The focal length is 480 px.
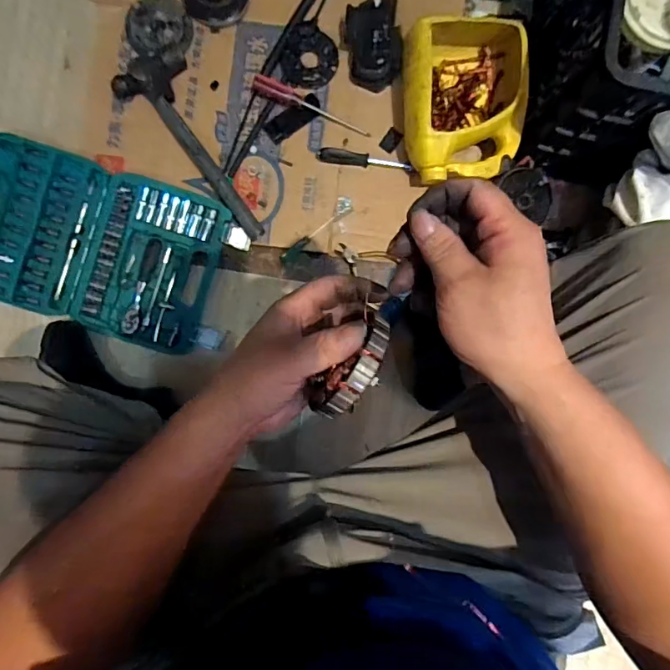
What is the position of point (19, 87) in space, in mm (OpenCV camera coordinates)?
(-527, -414, 808)

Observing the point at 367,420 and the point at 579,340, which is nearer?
the point at 579,340

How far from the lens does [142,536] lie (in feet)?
1.071

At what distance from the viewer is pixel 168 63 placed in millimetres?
768

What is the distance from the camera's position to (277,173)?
79.6cm

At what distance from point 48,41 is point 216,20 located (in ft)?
0.932

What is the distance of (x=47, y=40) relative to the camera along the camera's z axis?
2.678 ft

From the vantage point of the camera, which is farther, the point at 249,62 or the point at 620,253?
the point at 249,62

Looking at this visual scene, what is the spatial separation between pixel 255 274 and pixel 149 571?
0.540 m

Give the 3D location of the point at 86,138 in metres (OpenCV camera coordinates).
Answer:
(-0.408, -0.323, 0.793)

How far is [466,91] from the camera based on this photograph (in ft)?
2.597

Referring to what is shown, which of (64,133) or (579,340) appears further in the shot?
(64,133)

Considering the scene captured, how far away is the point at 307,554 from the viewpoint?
359mm

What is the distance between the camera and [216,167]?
2.493ft

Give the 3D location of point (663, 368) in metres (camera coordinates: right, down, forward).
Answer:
(0.232, 0.024, 0.339)

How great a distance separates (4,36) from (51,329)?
519 mm

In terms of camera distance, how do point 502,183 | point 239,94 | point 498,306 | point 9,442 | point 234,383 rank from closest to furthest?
point 498,306
point 234,383
point 9,442
point 502,183
point 239,94

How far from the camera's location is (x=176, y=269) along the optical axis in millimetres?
776

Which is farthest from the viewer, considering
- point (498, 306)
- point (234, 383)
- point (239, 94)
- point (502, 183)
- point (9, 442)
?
point (239, 94)

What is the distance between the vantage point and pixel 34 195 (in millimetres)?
781

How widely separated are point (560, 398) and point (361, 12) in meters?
0.742

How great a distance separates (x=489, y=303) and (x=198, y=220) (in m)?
0.612

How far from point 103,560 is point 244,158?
648 millimetres
